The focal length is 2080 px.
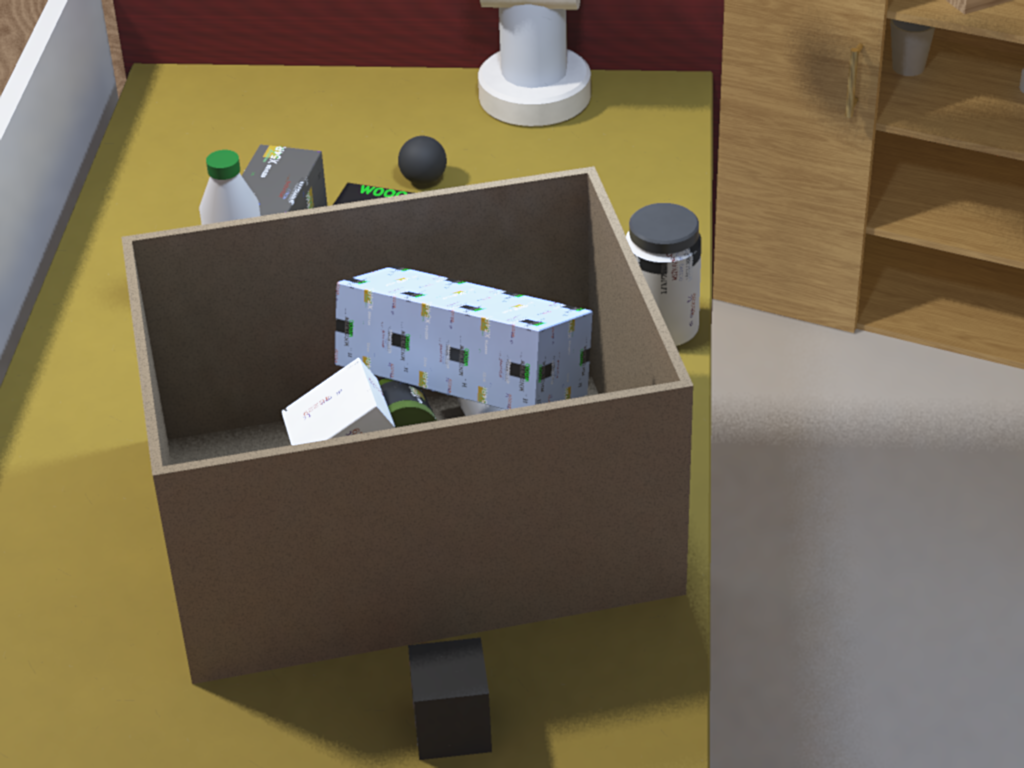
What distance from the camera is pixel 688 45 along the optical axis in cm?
228.1

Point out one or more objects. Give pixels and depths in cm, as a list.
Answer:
- ball (422,160): 211.1 cm
- box (339,407): 158.3 cm

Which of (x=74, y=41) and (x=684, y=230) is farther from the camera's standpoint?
(x=74, y=41)

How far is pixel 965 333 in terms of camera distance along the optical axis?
318.8 cm

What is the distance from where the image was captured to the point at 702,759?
155.3 cm

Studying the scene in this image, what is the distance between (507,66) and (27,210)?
52.5 centimetres

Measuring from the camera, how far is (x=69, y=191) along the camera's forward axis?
7.285 ft

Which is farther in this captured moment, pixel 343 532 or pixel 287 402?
pixel 287 402

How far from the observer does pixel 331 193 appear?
213.9 cm

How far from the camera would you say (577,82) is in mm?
2225

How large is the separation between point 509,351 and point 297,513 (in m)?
0.201

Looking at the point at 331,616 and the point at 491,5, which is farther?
the point at 491,5

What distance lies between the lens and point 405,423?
5.235 ft

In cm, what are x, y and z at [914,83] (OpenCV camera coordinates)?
(59.1, -44.1, 306.1)

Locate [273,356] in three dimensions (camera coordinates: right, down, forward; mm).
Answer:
(-207, -24, 1813)

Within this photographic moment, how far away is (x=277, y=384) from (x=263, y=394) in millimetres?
16

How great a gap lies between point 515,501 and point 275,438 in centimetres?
34.1

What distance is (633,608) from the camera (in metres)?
1.675
